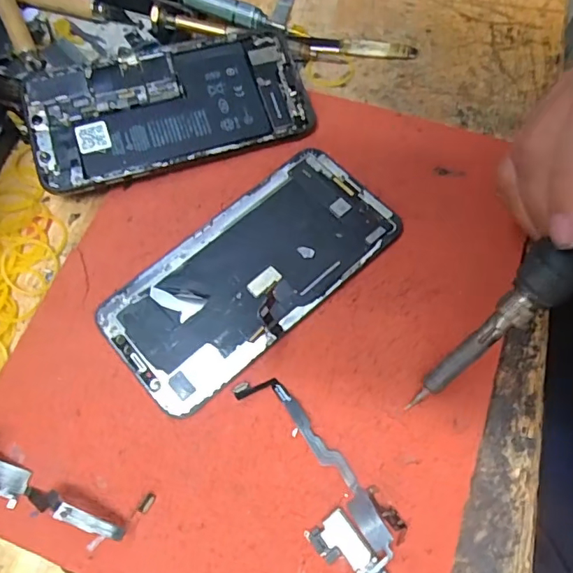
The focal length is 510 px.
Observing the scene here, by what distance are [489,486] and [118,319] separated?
6.83 inches

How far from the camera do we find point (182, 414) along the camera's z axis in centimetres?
21.2

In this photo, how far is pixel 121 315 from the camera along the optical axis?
9.09 inches

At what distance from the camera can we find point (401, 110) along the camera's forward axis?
0.284 meters

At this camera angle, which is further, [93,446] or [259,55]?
[259,55]

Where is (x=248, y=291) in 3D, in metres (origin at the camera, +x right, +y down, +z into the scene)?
(-0.018, 0.002, 0.233)

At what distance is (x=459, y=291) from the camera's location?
232 mm

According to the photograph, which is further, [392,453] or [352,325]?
[352,325]

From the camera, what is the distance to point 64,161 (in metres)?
0.253

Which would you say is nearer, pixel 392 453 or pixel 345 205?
pixel 392 453

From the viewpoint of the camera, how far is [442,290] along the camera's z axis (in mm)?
233

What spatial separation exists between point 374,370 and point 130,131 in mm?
168

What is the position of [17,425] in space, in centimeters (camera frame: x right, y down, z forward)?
(-11.4, 5.9, 21.4)

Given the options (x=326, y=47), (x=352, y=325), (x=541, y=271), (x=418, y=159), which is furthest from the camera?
(x=326, y=47)

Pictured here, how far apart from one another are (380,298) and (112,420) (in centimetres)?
12.9

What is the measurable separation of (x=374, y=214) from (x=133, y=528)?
0.172 meters

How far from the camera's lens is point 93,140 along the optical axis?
253mm

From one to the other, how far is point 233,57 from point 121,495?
222mm

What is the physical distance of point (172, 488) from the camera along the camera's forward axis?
0.668 ft

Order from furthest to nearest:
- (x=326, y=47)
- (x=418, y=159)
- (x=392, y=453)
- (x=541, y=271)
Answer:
1. (x=326, y=47)
2. (x=418, y=159)
3. (x=392, y=453)
4. (x=541, y=271)

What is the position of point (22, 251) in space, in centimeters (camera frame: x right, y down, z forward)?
(-13.0, -1.7, 24.8)

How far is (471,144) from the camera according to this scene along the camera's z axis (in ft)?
0.868

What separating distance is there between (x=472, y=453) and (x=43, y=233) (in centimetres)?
22.5
